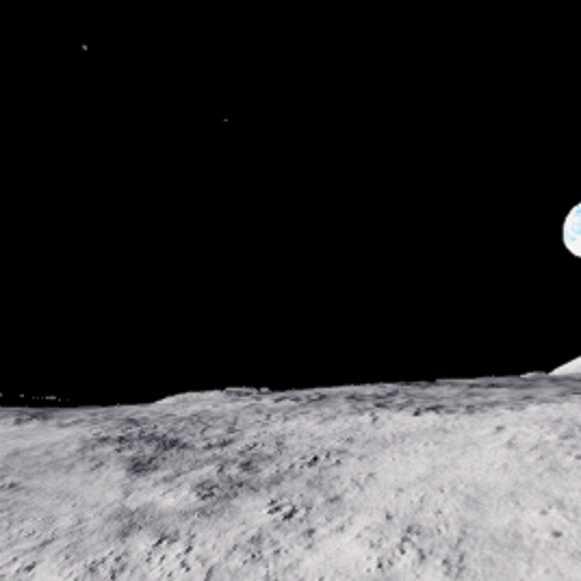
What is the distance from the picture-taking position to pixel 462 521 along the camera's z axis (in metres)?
17.7

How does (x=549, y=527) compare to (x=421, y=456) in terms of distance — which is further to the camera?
(x=421, y=456)

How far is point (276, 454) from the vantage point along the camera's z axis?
34086 millimetres

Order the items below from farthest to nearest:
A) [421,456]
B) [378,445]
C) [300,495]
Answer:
[378,445], [421,456], [300,495]

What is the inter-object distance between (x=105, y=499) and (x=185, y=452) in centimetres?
1061

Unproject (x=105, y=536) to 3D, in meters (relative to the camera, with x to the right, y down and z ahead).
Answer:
(-5.91, 8.09, 23.09)

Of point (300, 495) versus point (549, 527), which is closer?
point (549, 527)

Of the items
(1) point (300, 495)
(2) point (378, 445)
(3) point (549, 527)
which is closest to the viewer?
(3) point (549, 527)

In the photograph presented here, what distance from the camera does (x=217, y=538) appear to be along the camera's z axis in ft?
67.8

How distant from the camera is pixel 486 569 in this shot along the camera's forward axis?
47.0 ft

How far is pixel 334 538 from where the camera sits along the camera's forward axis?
18.6 meters

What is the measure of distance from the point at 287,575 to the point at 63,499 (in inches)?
643

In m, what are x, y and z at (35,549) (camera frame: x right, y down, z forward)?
(-8.03, 8.37, 22.86)

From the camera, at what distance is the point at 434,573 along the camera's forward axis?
14745 millimetres

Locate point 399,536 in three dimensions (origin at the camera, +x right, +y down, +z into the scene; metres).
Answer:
(2.86, 6.36, 17.62)

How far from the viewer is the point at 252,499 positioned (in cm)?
2478

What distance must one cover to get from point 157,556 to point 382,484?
7743 mm

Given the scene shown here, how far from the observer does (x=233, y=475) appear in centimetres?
2992

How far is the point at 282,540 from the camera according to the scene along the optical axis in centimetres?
1932

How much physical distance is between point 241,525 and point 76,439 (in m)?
33.9

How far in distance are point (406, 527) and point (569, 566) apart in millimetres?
5440

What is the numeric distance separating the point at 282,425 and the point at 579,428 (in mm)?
24477
